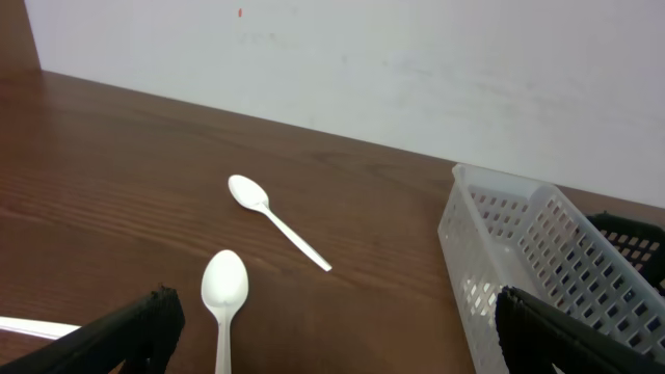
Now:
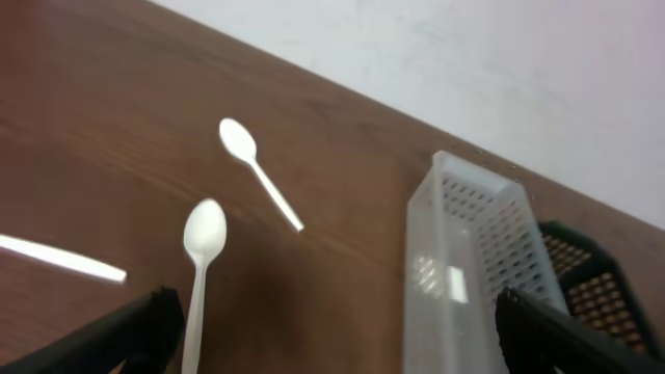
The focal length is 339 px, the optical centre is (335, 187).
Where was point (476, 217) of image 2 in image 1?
[515, 231]
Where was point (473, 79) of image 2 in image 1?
[469, 104]
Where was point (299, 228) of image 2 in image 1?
[327, 267]
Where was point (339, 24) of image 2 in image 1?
[330, 79]
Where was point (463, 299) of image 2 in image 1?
hidden
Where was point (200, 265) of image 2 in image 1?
[222, 319]
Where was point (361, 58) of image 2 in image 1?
[356, 107]
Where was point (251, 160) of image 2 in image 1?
[265, 209]
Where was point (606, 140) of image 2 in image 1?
[621, 136]
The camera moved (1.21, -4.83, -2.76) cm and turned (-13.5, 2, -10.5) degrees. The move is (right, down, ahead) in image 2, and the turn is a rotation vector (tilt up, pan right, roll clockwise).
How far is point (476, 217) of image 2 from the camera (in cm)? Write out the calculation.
Match in image 1: (515, 231)
Lens distortion: small
With the camera's turn undone = (515, 231) rotated by (13.5, -2, 10.5) degrees = (494, 181)
Shift in y = 181 − 217 = -36 px
Pixels from centre = 181 − 187 = -6 px
Depth = (focal length × move down − pixels from centre × move ahead) / shift = (339 × (-4.83) − (-6) × (-2.76)) / (-36) = (-1637.37 − 16.56) / (-36) = -1653.93 / (-36) = 45.9 cm
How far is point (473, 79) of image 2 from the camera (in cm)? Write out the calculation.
Match in image 1: (469, 104)
Lens distortion: small
With the camera's turn undone = (469, 104) rotated by (13.5, -2, 10.5) degrees = (487, 43)
Shift in y = 43 − 79 = -36 px
Pixels from centre = 43 − 187 = -144 px
Depth = (focal length × move down − pixels from centre × move ahead) / shift = (339 × (-4.83) − (-144) × (-2.76)) / (-36) = (-1637.37 − 397.44) / (-36) = -2034.81 / (-36) = 56.5 cm
